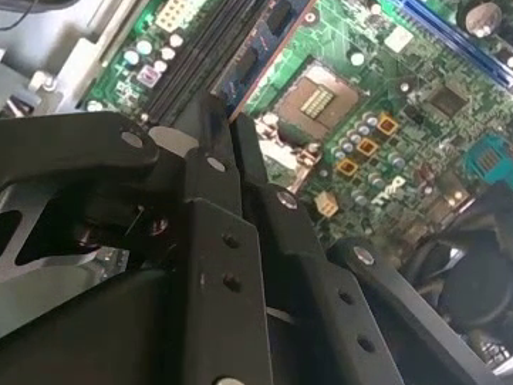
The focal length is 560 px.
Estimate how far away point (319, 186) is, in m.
0.379
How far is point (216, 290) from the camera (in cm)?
7.8
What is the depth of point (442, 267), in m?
0.323
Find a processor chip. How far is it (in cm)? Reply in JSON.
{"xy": [317, 102], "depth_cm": 34.8}
